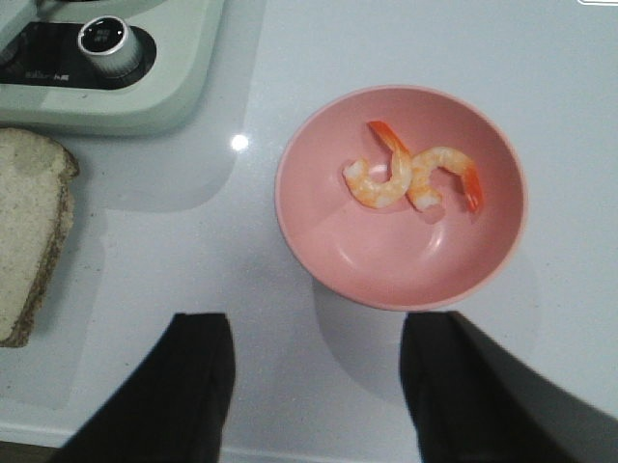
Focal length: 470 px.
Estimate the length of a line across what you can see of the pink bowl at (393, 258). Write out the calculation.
True size ≈ 13.5 cm
Edge pixels: (275, 198), (526, 198)
Size in pixels = 526 − 275 = 251 px
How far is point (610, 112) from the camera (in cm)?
33.4
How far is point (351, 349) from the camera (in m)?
0.29
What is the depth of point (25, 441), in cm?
28.3
